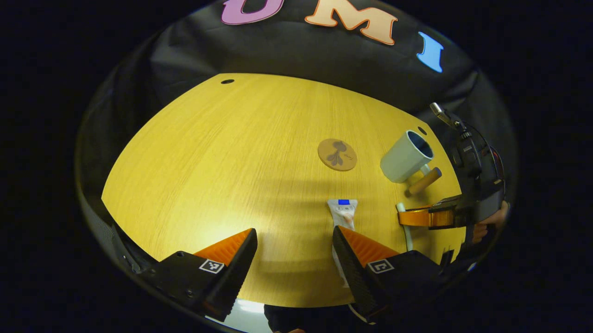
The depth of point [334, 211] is 20.2 cm.
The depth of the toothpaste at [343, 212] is 19.6 cm.
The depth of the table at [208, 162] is 23.1 cm.
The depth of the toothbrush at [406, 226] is 19.8 cm.
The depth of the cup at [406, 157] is 20.5 cm.
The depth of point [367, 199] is 23.6 cm.
